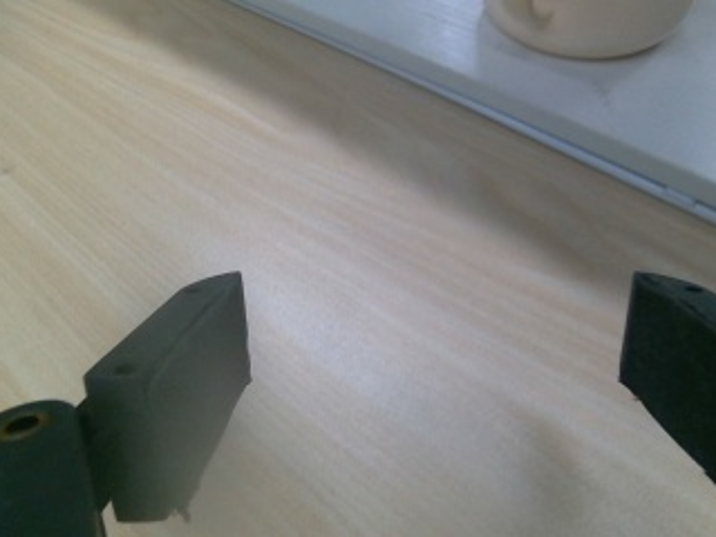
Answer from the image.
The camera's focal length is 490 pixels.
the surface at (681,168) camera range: 15.0 centimeters
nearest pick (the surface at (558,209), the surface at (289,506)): the surface at (289,506)
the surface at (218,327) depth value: 8.7 centimeters
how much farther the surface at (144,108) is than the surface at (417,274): 6.1 centimeters
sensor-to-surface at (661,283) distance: 8.7 centimeters
